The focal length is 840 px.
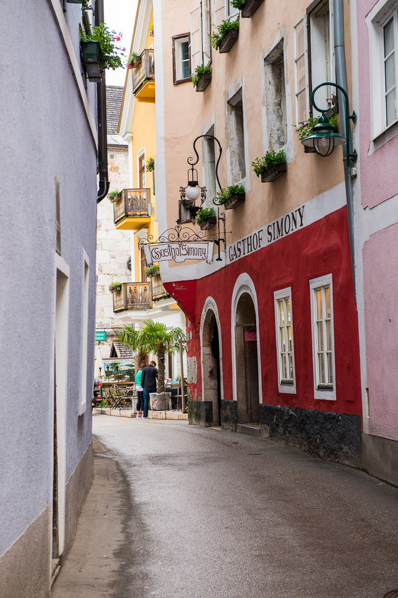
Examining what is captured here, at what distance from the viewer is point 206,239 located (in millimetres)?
18406

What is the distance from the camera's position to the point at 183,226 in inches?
769

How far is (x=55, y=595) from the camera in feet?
17.6

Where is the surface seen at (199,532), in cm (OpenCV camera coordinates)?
(0, 201, 728)

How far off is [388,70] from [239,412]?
29.3 ft

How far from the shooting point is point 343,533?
7.03m

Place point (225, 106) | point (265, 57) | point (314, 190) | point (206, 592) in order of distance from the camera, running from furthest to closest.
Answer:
point (225, 106)
point (265, 57)
point (314, 190)
point (206, 592)

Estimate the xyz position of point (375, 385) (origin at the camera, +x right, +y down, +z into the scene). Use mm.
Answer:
(2090, 1028, 9992)

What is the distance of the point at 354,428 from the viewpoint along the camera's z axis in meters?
10.6

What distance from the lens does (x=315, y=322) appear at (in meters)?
12.3

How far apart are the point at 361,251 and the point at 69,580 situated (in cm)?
595

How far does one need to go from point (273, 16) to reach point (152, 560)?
33.7ft

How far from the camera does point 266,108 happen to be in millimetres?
14500

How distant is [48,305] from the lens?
207 inches

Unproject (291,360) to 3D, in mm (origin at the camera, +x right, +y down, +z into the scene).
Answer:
(1485, 995, 13555)

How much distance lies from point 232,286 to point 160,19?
813cm

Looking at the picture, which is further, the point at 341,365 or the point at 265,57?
the point at 265,57

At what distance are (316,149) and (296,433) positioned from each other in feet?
15.4

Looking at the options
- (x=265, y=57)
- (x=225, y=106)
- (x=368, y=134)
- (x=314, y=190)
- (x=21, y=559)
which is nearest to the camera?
(x=21, y=559)

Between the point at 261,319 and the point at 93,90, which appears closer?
the point at 93,90

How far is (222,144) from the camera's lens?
17438 millimetres

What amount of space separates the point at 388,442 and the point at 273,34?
7.61m

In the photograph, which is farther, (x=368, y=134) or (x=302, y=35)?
(x=302, y=35)
